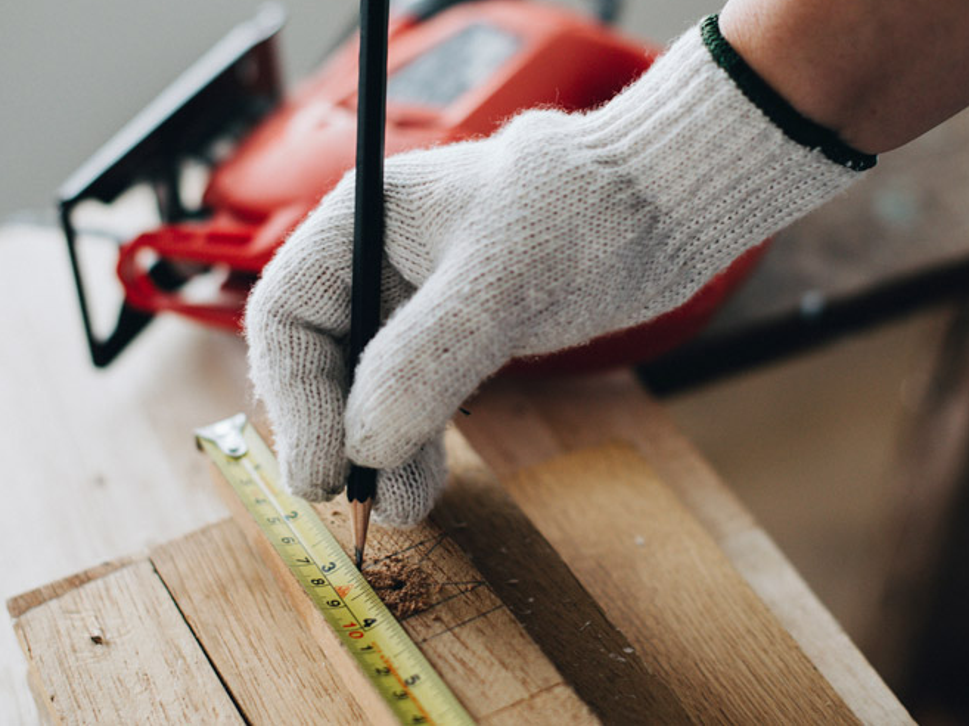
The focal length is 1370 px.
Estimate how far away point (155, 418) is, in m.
0.532
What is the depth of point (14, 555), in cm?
47.7
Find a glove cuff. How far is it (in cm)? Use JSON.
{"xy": [779, 104], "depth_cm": 39.0}
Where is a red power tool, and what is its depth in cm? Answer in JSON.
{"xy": [301, 142], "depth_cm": 51.3}
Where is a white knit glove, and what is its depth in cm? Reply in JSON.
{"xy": [519, 261], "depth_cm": 38.6}
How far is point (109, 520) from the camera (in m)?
0.490
